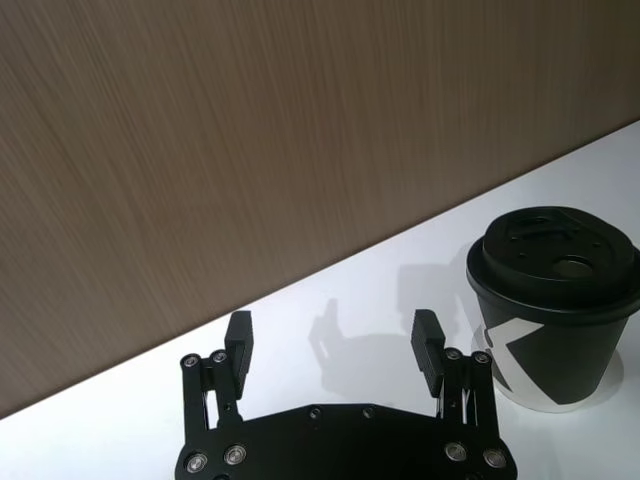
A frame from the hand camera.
The camera is separated from the spot at pixel x=105, y=240 by 32.5 cm.
The distance separating the spot at pixel x=400, y=284 and the spot at pixel x=492, y=44 is roughly 28.8 cm.
The image puts the spot at pixel x=348, y=465 at a depth of 11.8 cm.
For the spot at pixel x=400, y=284 versus the spot at pixel x=205, y=36, closer to the camera is the spot at pixel x=205, y=36.
When the spot at pixel x=492, y=44 and the spot at pixel x=106, y=84 are compared by distance to the camera, the closer is the spot at pixel x=106, y=84.
The real-world distance between the spot at pixel x=292, y=184 and the spot at pixel x=205, y=36 is approximately 14.6 cm.
The distance from the camera to the spot at pixel x=292, y=184 comes out to 38.4 cm.
